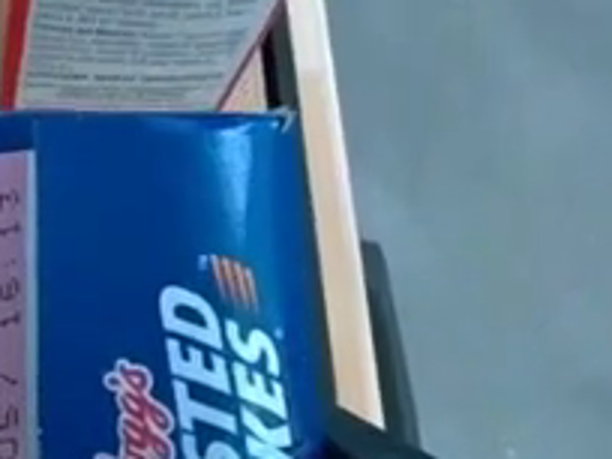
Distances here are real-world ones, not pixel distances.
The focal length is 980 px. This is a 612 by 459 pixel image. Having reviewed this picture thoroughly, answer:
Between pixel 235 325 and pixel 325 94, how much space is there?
0.22m

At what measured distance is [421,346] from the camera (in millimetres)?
1263

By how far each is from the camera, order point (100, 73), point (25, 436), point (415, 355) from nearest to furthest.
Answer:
point (25, 436) → point (100, 73) → point (415, 355)

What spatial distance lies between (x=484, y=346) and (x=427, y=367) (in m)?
0.09

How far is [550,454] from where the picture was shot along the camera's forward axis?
50.43 inches

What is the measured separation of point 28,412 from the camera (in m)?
0.08

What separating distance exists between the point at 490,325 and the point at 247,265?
1246 millimetres

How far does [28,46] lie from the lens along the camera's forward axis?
0.15m

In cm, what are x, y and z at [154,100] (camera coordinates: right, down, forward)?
(-2.7, -2.3, 17.4)

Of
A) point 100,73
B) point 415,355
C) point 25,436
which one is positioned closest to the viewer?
point 25,436

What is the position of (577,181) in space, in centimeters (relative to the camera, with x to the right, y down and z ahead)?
(34.8, -6.2, 144.8)

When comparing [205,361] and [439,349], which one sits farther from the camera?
[439,349]

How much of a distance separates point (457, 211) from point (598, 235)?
0.665 ft

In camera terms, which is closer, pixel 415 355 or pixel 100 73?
pixel 100 73

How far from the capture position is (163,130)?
9.3cm

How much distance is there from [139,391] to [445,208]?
4.188ft

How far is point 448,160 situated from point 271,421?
130.5cm

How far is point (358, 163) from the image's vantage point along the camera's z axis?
1321 millimetres

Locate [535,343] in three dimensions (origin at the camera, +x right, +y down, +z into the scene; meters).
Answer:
(0.275, 0.145, 1.328)

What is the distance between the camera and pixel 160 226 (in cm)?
9.1

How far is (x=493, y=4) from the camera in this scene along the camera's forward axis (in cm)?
150.9

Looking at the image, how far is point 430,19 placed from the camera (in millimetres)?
1454
